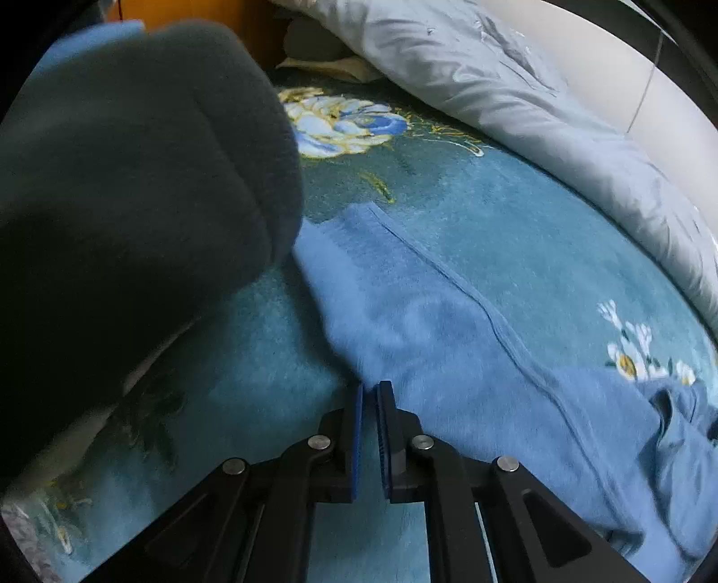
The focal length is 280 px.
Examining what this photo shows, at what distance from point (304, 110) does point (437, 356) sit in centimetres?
37.3

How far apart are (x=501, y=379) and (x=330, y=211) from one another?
165 millimetres

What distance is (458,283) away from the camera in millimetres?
169

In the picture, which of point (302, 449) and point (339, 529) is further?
point (339, 529)

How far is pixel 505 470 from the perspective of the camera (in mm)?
63

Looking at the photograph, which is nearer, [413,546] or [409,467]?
[409,467]

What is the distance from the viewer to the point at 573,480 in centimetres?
11.0

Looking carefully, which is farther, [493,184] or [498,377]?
[493,184]

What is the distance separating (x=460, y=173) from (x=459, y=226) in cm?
8.3

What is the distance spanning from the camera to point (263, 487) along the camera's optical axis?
6.4 cm

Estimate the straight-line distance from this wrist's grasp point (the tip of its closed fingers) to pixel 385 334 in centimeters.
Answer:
3.5

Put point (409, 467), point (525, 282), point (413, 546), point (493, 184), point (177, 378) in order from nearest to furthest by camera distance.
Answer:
point (409, 467), point (413, 546), point (177, 378), point (525, 282), point (493, 184)

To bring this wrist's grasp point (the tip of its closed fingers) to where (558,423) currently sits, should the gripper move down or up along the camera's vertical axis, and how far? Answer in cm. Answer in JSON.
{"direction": "down", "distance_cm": 2.9}

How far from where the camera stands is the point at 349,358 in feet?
0.46

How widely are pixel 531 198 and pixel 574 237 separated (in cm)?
6.0

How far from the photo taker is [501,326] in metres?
0.16

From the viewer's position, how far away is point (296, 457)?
0.07 meters

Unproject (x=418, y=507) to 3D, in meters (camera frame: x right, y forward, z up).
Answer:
(0.027, 0.109, -0.091)

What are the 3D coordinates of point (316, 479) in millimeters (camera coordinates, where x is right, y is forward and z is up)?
(-13, 68, -46)

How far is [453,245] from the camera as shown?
0.19 m

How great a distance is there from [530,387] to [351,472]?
0.402 ft

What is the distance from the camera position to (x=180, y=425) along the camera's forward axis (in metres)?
0.12

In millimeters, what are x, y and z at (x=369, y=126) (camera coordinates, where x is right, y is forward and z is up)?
(7, 280, 231)

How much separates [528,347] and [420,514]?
0.382 ft

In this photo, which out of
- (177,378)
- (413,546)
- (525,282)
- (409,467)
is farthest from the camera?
(525,282)

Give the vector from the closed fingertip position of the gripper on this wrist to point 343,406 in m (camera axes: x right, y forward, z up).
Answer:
(-0.009, 0.002, -0.009)

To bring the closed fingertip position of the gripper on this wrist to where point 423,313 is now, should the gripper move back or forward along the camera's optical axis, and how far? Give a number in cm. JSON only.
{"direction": "forward", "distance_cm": 2.7}
